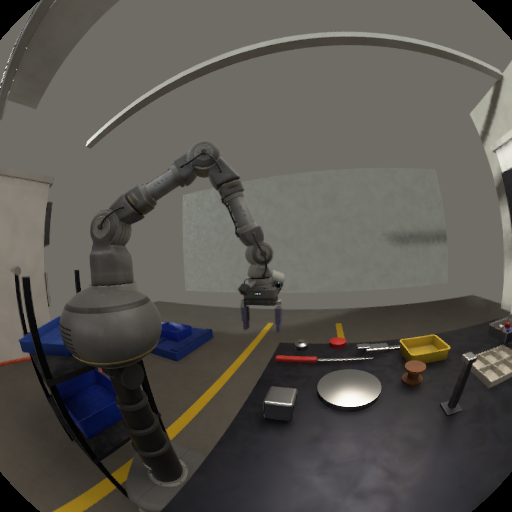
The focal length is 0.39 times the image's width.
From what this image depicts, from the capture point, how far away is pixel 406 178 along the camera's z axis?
512.5 centimetres

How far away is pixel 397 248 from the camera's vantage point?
534.1cm

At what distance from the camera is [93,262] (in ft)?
1.445

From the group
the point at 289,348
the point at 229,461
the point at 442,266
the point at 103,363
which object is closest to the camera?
the point at 229,461

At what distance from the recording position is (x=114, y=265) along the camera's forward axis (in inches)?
18.19

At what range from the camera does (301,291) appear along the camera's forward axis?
6.385 meters

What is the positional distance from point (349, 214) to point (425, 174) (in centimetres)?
342.8

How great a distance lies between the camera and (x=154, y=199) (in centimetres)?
52.6

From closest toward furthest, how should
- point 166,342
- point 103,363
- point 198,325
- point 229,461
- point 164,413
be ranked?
point 229,461
point 103,363
point 164,413
point 166,342
point 198,325

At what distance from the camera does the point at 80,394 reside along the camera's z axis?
2.328ft

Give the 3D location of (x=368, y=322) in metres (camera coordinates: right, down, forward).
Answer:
(1.946, 1.150, 2.990)

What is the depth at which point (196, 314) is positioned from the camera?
14.127 feet

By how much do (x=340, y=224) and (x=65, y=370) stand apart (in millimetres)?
6641

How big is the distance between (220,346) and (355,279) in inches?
192.02

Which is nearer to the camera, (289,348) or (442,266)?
(289,348)

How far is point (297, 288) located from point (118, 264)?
6289 mm

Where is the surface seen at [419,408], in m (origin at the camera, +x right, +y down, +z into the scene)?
(0.386, 0.360, 0.264)

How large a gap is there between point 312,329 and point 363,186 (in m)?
5.036

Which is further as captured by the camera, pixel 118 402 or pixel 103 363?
pixel 118 402

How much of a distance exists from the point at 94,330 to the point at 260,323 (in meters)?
3.458

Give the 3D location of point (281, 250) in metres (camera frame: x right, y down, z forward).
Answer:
(0.837, -0.181, 6.589)

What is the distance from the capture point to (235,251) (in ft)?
23.360

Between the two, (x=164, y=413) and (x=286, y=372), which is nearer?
(x=286, y=372)
